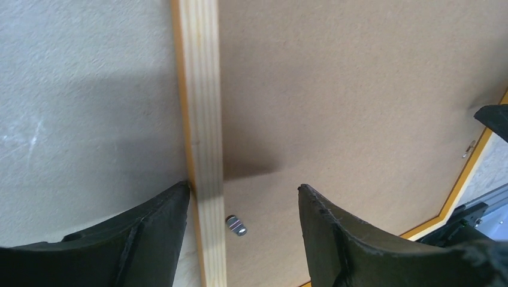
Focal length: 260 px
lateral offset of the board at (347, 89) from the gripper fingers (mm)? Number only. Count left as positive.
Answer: -68
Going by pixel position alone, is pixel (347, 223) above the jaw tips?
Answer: no
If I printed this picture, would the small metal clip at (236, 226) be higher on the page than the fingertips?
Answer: no
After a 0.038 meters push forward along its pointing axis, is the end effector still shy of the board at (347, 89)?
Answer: yes
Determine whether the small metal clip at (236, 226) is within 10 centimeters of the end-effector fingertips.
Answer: yes
